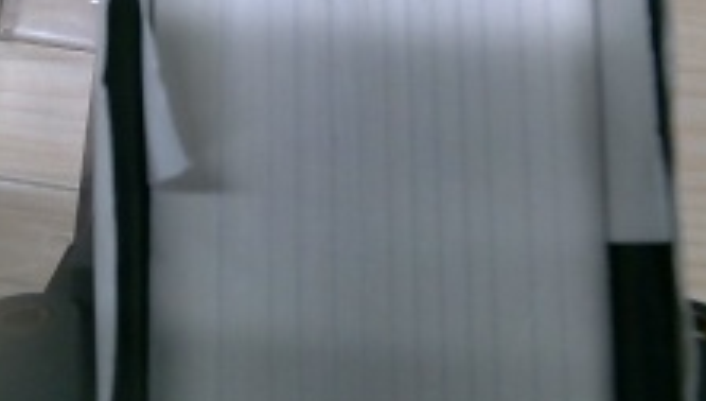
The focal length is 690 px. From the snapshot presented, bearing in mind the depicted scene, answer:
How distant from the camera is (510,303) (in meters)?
0.065

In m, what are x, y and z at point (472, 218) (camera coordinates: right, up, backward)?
(0.010, -0.001, -0.064)

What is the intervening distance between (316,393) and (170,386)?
0.52 inches

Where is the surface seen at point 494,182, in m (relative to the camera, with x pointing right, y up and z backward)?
(0.012, 0.002, -0.065)

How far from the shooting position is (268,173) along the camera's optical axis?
0.063 metres

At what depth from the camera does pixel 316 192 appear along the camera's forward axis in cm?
6.3

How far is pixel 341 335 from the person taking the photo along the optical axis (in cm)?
6.4

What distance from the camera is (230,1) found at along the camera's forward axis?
63 millimetres

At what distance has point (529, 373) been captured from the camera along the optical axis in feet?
0.213

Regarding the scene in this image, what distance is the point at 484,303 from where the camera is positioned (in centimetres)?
6.5

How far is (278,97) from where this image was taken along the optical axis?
0.063 metres

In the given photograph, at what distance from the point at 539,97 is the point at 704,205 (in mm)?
253

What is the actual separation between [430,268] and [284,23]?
0.085 feet

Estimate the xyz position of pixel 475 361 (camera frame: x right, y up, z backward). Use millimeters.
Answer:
(10, -14, -64)

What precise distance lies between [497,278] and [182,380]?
30mm

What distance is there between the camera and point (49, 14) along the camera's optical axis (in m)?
0.259

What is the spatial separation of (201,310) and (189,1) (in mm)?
29
